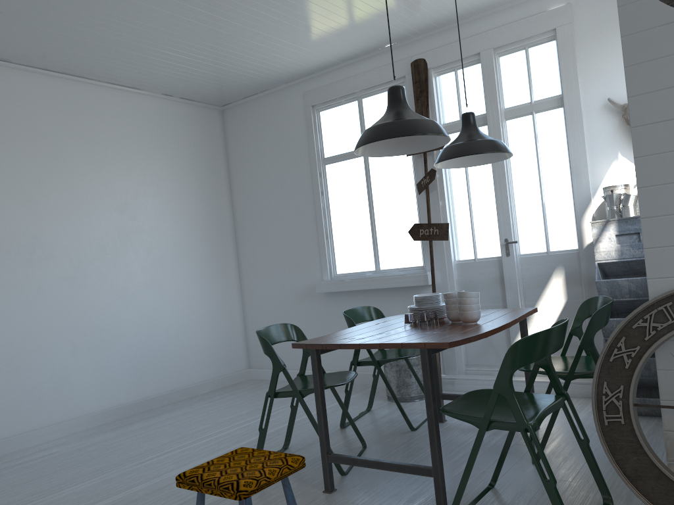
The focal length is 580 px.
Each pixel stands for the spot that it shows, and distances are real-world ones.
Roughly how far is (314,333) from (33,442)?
316cm

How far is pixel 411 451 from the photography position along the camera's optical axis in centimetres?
419

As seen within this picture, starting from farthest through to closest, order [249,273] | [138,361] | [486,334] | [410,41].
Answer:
1. [249,273]
2. [138,361]
3. [410,41]
4. [486,334]

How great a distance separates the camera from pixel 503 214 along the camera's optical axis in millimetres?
5626

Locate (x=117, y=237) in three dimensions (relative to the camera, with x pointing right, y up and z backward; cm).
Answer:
(-242, 28, -643)

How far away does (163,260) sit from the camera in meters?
6.89

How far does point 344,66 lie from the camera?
664 centimetres

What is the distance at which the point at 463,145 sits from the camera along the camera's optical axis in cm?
463

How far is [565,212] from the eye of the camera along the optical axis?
536cm

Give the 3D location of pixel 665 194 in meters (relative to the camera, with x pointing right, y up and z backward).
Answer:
(1.56, 0.33, -2.77)

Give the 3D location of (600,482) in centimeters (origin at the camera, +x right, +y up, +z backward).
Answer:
(138, -115, -305)

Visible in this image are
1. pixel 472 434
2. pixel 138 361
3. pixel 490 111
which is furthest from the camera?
pixel 138 361

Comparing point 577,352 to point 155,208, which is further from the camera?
point 155,208

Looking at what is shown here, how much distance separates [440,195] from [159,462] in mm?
3644

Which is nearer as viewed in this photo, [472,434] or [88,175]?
[472,434]

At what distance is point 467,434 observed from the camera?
14.6 feet

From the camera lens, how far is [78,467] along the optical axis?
15.2 feet

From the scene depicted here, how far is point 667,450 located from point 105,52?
561 cm

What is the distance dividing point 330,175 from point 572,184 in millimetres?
2794

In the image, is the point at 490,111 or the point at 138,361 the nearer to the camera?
the point at 490,111

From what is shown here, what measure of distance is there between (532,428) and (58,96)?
563 centimetres

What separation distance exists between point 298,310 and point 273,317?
1.45 feet

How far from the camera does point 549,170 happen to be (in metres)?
5.42
